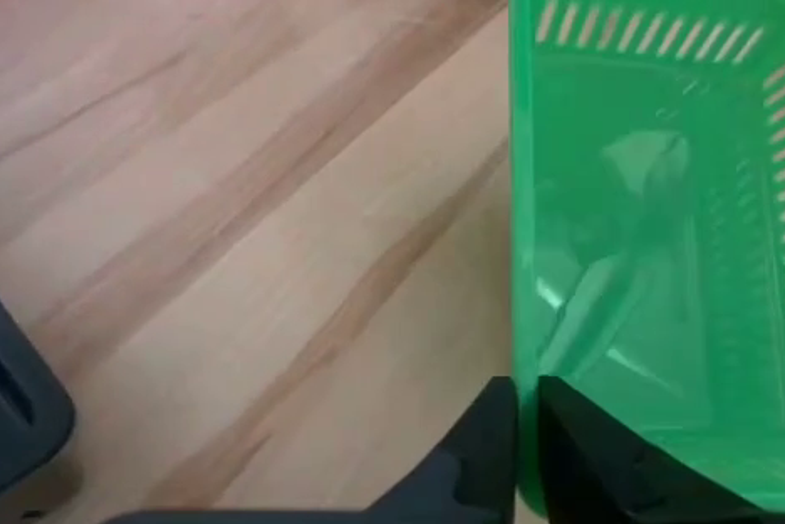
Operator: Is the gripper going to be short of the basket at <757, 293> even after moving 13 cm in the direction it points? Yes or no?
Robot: No.
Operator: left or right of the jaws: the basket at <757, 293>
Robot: Right, judging by the image.
